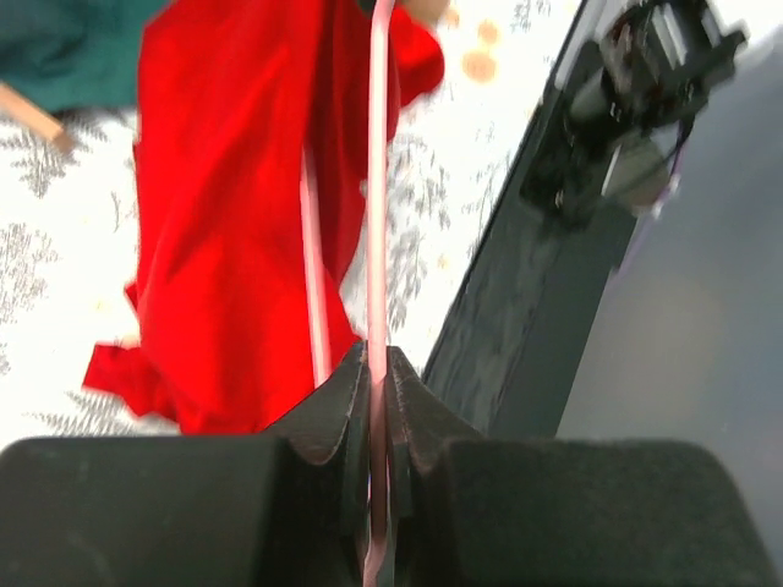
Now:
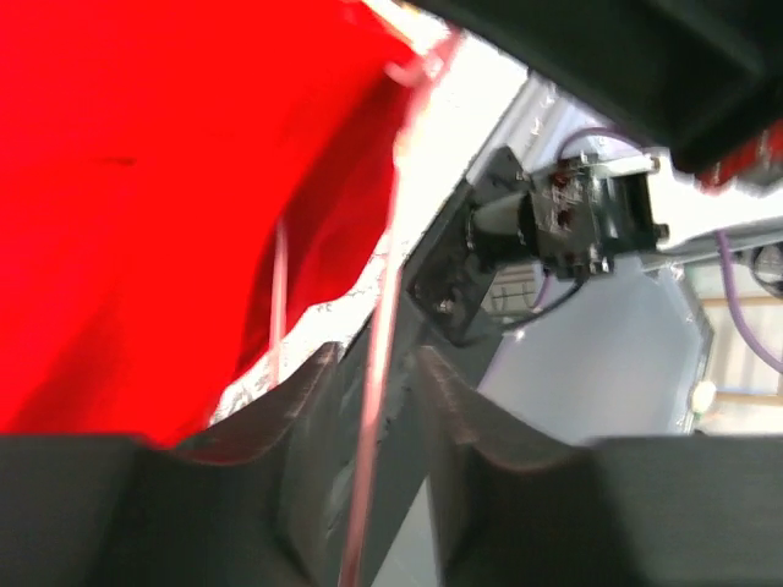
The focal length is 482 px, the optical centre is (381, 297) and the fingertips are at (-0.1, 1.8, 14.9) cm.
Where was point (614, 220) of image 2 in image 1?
[680, 44]
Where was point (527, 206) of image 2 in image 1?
[605, 80]
